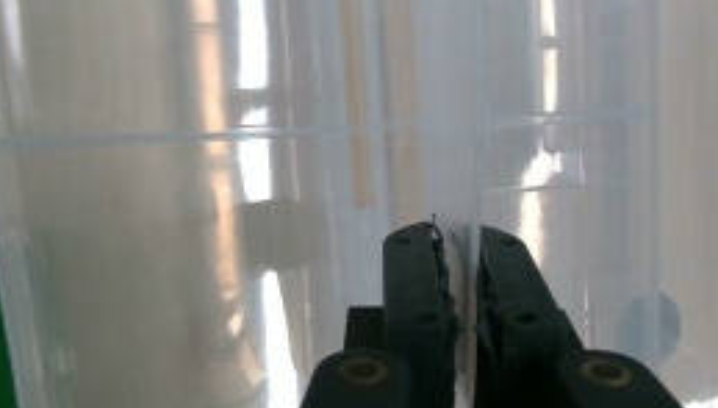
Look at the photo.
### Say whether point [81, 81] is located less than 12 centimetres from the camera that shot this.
Nope.

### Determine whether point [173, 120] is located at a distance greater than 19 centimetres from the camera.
Yep.

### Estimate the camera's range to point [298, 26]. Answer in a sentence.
From the lens, point [298, 26] is about 27.3 centimetres away.

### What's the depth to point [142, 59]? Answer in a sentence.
In this image, the depth of point [142, 59] is roughly 25.4 centimetres.

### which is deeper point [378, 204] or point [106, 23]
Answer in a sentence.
Of point [378, 204] and point [106, 23], the more remote from the camera is point [378, 204].

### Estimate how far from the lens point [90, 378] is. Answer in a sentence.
The camera is separated from point [90, 378] by 25.1 centimetres.

